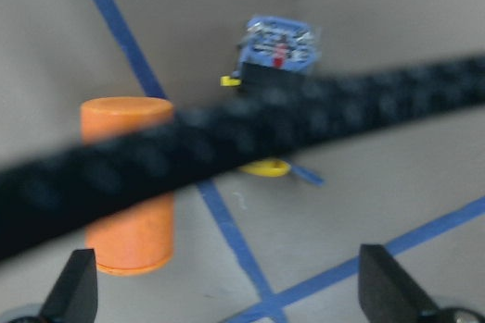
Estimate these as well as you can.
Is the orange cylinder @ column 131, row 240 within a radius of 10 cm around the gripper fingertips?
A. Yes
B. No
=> A.
